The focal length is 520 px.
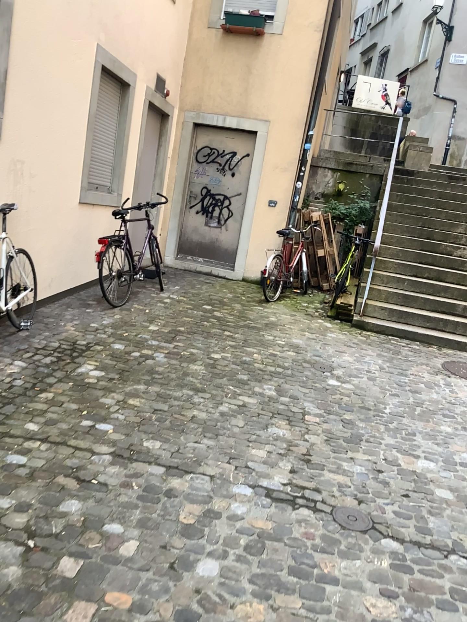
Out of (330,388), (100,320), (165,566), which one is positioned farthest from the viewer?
(100,320)

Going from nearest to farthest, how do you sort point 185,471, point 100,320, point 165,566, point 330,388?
point 165,566 < point 185,471 < point 330,388 < point 100,320

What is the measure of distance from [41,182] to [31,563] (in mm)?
3416

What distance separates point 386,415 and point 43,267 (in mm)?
3324

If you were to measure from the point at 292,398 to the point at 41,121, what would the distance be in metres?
3.07

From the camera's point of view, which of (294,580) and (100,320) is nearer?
(294,580)

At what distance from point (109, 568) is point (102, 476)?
61cm

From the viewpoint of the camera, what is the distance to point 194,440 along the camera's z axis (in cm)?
302

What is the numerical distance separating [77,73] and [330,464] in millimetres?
4065

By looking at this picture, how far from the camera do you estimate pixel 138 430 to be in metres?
3.04

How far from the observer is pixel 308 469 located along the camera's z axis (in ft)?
9.37

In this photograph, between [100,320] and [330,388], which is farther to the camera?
[100,320]

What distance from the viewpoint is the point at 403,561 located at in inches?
87.7

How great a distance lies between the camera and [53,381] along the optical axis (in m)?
3.53

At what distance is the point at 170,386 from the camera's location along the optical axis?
3.75m

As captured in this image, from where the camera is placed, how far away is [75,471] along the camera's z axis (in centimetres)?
256

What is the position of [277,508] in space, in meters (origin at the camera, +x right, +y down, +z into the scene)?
(0.21, 0.97, 2.47)

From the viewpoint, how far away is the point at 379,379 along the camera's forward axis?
14.7 ft

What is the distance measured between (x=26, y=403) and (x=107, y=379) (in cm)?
64

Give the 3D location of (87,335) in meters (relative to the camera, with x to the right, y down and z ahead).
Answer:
(-1.26, 0.27, 4.50)

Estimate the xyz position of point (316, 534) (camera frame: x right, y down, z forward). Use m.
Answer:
(0.37, 1.03, 2.32)

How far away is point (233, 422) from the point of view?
3309mm
